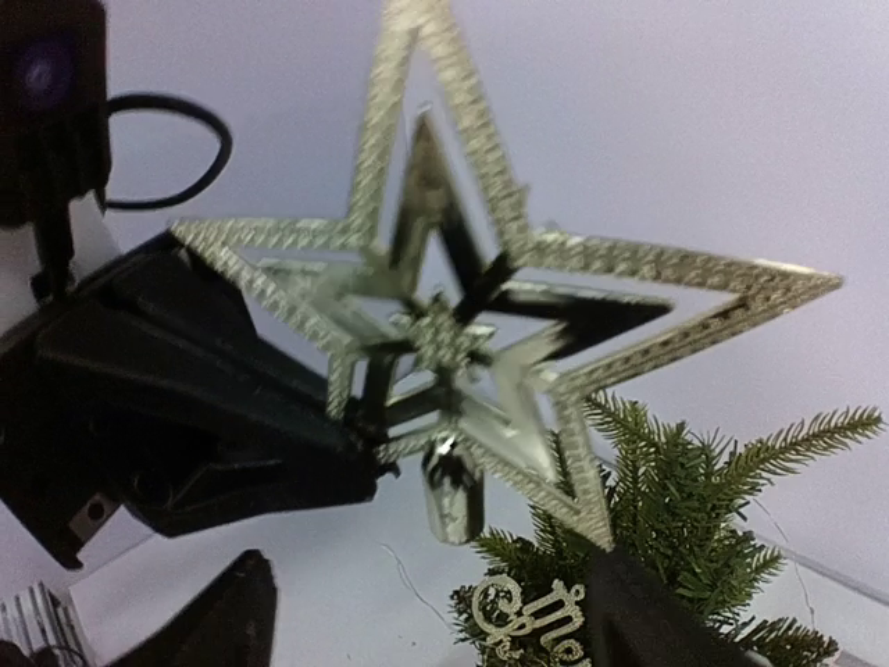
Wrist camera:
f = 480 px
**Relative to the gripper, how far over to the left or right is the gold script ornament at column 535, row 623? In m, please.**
right: 0.043 m

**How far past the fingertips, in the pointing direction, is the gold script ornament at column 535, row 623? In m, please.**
about 0.039 m

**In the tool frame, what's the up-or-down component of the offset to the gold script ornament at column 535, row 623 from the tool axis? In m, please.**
down: 0.095 m

